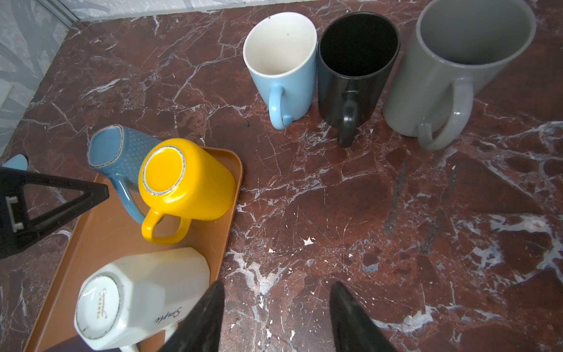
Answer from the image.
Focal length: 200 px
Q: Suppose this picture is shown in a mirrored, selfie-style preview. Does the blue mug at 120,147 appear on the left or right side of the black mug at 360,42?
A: Right
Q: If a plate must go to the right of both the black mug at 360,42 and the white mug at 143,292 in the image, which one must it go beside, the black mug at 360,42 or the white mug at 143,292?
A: The black mug
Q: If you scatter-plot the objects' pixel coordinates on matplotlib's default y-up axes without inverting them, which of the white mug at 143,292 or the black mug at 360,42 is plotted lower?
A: The black mug
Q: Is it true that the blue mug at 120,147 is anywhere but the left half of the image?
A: No
